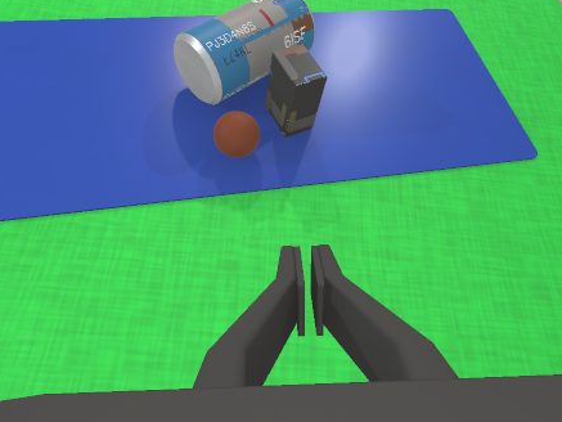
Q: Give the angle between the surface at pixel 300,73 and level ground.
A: 0 deg
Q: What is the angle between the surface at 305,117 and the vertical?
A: 0 deg
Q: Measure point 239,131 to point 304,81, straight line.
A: 64 millimeters
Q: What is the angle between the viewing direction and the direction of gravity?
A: 29 deg
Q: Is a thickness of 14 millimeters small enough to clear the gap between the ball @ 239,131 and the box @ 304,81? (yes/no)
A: Yes
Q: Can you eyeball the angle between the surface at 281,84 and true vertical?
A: 0 deg
